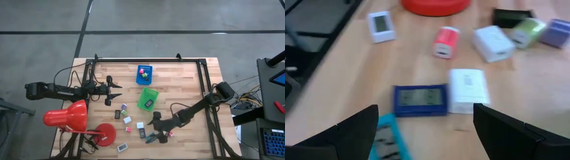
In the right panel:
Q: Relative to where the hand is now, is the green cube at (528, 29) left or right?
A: right
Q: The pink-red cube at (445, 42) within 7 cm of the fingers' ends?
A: no
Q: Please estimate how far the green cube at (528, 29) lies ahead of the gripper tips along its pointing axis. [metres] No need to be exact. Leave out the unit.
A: 0.13
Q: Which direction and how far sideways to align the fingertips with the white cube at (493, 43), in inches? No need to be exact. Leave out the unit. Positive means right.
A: 4
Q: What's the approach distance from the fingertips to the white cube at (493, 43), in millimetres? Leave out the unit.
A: 119
